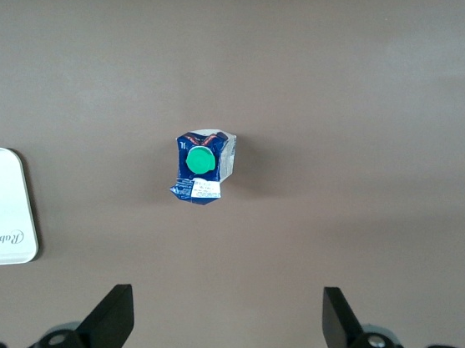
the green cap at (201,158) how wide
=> 3.4 cm
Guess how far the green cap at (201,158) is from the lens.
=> 38.3 cm
